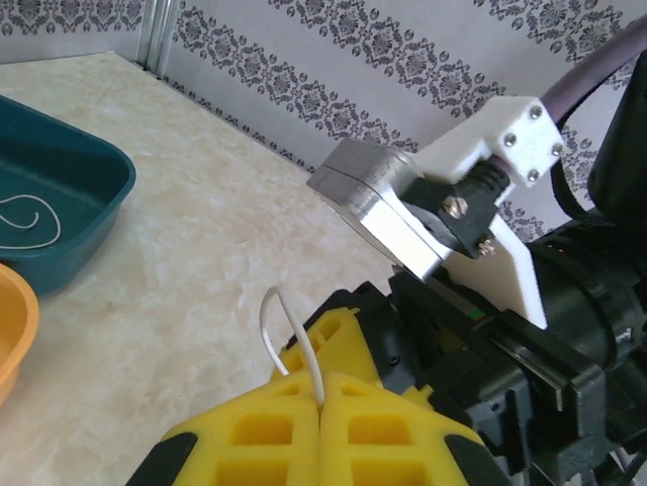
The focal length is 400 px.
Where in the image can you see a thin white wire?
[300,334]

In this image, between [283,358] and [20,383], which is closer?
[283,358]

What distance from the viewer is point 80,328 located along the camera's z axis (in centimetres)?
30.1

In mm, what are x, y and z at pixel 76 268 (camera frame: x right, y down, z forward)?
(-189, 18, 311)

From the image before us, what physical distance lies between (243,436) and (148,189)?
42.4 centimetres

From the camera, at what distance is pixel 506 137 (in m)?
0.102

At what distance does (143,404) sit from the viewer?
28.2 centimetres

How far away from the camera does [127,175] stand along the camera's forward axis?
0.353 meters

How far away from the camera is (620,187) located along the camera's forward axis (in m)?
0.136

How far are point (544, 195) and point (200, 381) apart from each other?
1.851 ft

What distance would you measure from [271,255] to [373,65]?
1.155 feet

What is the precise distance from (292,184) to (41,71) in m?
0.362

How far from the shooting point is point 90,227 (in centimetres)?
29.0

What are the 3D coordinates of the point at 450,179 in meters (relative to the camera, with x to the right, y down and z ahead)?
(0.035, -0.018, 0.105)

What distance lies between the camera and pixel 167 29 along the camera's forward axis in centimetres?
67.9

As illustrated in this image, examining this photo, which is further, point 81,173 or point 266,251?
point 266,251

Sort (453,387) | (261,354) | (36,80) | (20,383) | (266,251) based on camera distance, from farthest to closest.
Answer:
1. (36,80)
2. (266,251)
3. (261,354)
4. (20,383)
5. (453,387)

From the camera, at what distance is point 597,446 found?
122 mm
